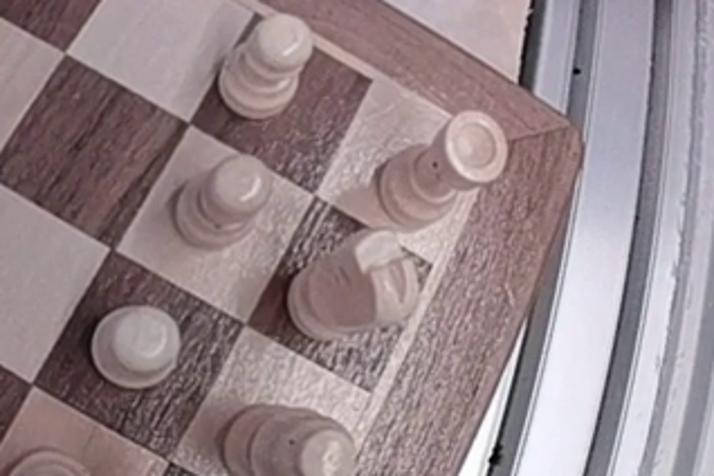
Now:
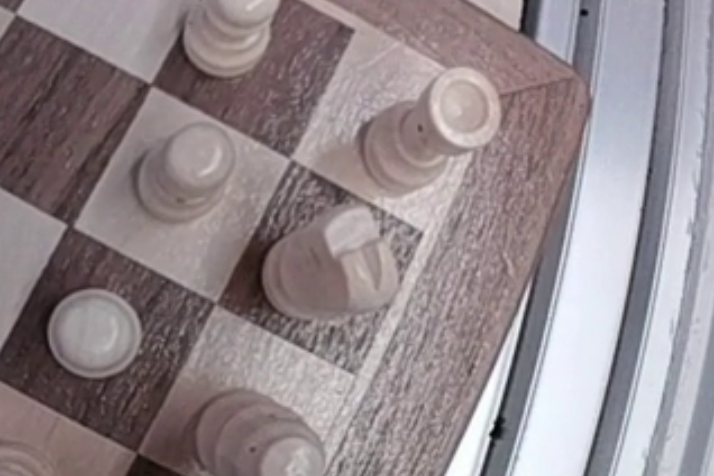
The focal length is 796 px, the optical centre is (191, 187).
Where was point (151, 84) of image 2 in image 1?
[189, 122]
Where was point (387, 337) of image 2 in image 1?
[399, 359]
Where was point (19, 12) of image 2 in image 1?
[68, 51]
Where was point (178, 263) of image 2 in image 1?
[211, 286]
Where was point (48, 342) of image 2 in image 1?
[91, 354]
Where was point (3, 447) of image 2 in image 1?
[45, 452]
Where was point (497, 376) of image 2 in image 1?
[496, 403]
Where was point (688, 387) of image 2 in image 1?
[673, 417]
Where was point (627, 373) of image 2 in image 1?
[616, 405]
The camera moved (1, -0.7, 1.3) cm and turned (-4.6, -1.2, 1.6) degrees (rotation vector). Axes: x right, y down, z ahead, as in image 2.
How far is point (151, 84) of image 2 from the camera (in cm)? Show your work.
Same point in image 1: (189, 122)
Lens distortion: small
Without the rotation = (189, 122) rotated by (4.6, 1.2, -1.6) degrees = (203, 57)
Disparity in x = 203 - 151 = 52 px
Pixels from centre = 203 - 191 = 12 px
Depth = (focal length · move right - pixels from centre · move ahead) / disparity = (796 · 1 - 12 · 1.3) / 52 = (796 - 15.6) / 52 = 780.4 / 52 = 15.0 cm
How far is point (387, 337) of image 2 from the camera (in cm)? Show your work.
Same point in image 1: (399, 359)
Lens distortion: too large to triangulate
Depth ≈ 14.5 cm
